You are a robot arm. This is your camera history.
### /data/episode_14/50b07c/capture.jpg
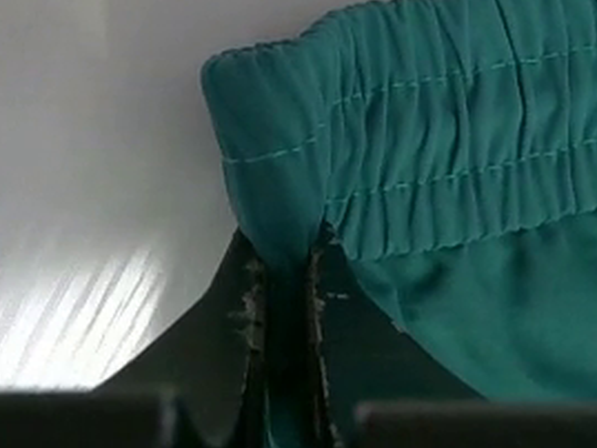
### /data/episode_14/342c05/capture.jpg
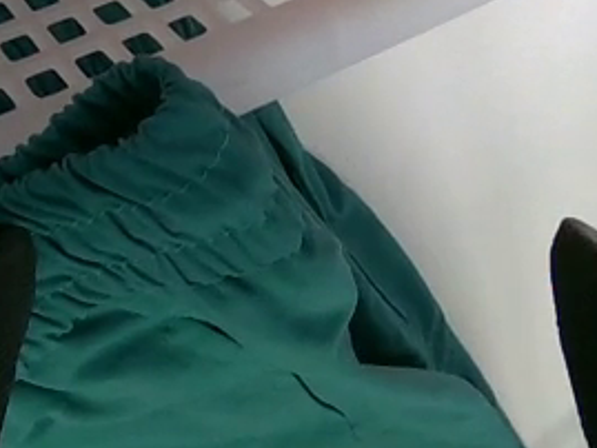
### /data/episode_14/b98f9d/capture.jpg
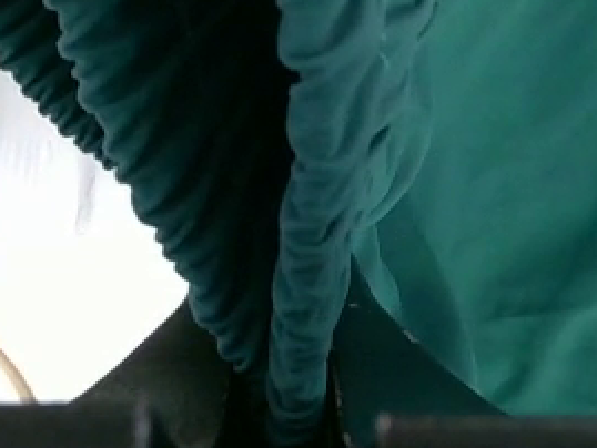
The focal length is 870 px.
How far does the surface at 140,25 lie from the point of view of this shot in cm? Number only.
10.0
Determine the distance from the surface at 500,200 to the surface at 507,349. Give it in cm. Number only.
5.4
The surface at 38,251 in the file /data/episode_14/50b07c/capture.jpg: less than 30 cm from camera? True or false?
True
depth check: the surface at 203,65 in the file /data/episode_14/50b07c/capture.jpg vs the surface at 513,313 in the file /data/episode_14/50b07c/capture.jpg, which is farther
surface at 513,313 in the file /data/episode_14/50b07c/capture.jpg
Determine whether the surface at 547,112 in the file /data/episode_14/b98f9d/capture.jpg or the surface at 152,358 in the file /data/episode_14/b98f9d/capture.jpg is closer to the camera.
surface at 152,358 in the file /data/episode_14/b98f9d/capture.jpg
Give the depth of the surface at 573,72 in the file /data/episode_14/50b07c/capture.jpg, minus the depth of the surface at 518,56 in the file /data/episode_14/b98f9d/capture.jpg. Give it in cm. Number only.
-13.1
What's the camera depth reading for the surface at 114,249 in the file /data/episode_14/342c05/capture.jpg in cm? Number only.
15.2
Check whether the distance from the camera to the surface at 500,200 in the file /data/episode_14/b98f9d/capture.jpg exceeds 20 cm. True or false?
True
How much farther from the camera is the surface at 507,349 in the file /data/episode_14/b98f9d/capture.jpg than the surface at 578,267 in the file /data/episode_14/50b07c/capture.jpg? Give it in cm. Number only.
14.3
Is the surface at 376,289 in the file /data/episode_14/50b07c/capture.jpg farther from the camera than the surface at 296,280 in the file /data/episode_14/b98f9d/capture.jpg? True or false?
True
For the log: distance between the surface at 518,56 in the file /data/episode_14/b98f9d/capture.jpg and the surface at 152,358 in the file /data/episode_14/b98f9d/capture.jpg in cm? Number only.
23.1
